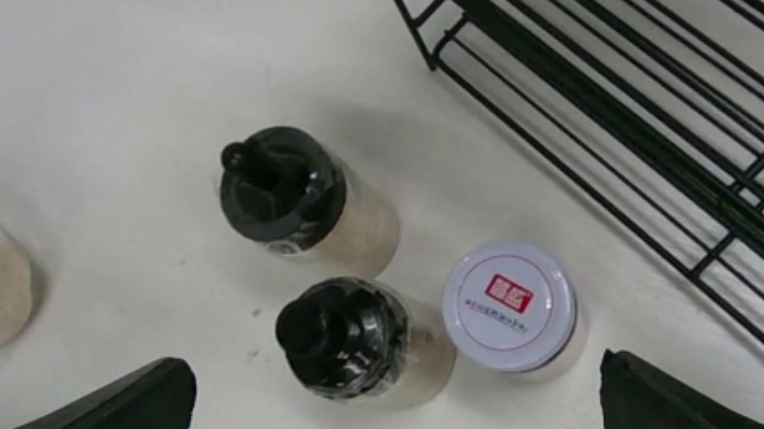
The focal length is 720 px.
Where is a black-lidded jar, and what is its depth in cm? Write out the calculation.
Pixel: (294, 199)
Edge pixels: (275, 253), (337, 160)
Size in pixels = sqrt((337 - 275)^2 + (253 - 160)^2) = 112 px
Physical size ≈ 5.7 cm
Depth = focal length * physical size / size in pixels = 720 * 5.7 / 112 = 36.6 cm
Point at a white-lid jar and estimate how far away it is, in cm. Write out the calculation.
Pixel: (510, 307)
Edge pixels: (488, 366), (545, 253)
Size in pixels = sqrt((545 - 488)^2 + (366 - 253)^2) = 127 px
Physical size ≈ 5.8 cm
Depth = focal length * physical size / size in pixels = 720 * 5.8 / 127 = 32.9 cm
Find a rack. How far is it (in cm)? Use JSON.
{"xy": [737, 38], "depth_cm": 41.3}
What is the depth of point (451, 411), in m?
0.42
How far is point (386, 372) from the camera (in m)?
0.33
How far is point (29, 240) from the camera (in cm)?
53.7
